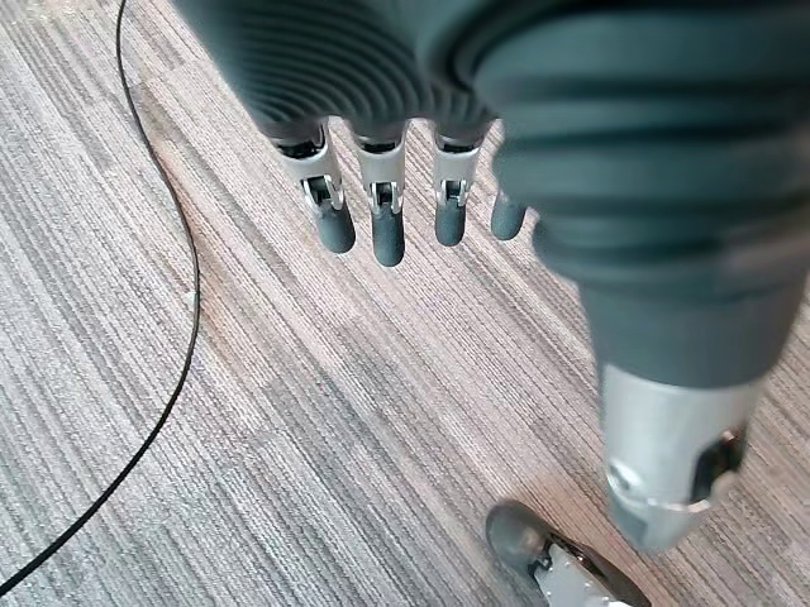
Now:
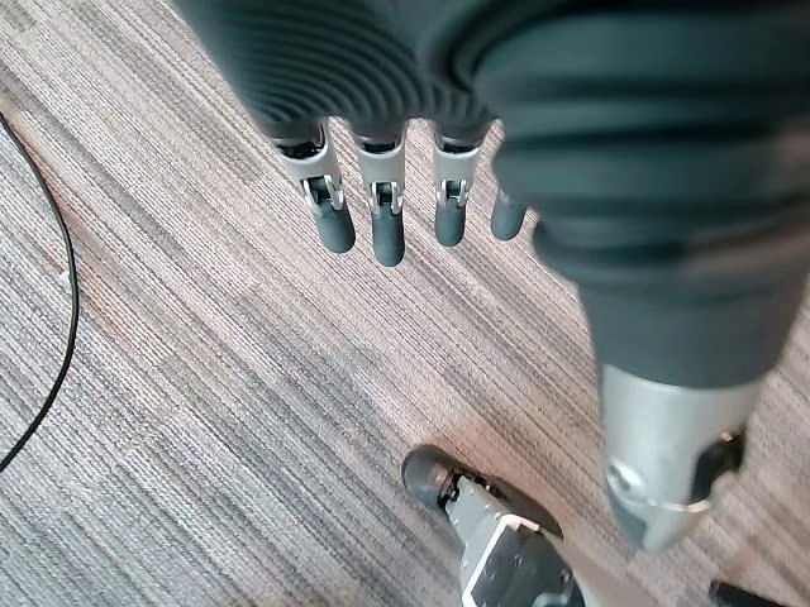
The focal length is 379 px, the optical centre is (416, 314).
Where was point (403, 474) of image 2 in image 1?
[487, 530]
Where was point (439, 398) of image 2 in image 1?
[527, 452]
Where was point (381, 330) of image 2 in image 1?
[471, 373]
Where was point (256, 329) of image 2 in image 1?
[354, 360]
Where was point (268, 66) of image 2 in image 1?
on the gripper
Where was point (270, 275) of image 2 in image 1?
[370, 308]
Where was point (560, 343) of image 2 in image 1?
hidden
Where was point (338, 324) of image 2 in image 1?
[430, 363]
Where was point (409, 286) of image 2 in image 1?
[500, 331]
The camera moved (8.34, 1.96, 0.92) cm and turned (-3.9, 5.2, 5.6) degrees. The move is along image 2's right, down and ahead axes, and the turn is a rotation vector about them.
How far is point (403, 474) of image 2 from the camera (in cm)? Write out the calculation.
In image 1: (487, 530)
Lens distortion: small
With the camera's turn undone = (487, 530) rotated by (3.9, -5.2, -5.6) degrees = (469, 488)
Shift in x = 469 − 403 = 66 px
Pixels from centre = 469 − 416 = 53 px
Depth = (focal length × move right − pixels from centre × move ahead) ÷ shift = (379 × 8.34 − 53 × 0.92) ÷ 66 = (3160.86 − 48.76) ÷ 66 = 3112.1 ÷ 66 = 47.2 cm
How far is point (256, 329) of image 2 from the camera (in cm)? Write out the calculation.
In image 1: (354, 360)
Lens distortion: small
With the camera's turn undone = (354, 360) rotated by (3.9, -5.2, -5.6) degrees = (322, 342)
Shift in x = 322 − 256 = 66 px
Pixels from centre = 322 − 416 = -94 px
Depth = (focal length × move right − pixels from centre × move ahead) ÷ shift = (379 × 8.34 − (-94) × 0.92) ÷ 66 = (3160.86 − (-86.48)) ÷ 66 = 3247.34 ÷ 66 = 49.2 cm
